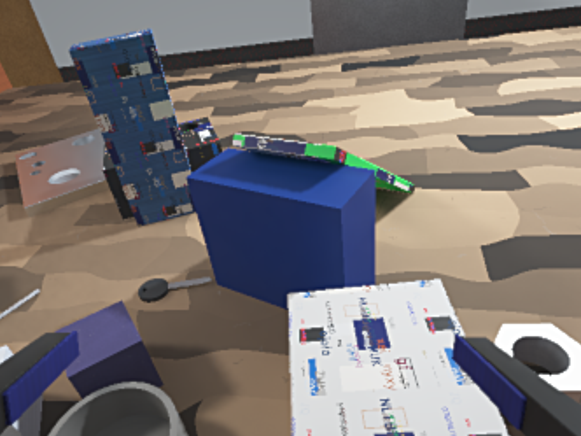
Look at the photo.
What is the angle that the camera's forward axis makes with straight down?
roughly 58 degrees
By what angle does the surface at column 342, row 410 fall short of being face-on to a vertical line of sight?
roughly 0 degrees
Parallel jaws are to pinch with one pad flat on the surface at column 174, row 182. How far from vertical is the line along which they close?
roughly 90 degrees
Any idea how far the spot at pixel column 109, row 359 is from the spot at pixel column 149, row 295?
roughly 92 mm
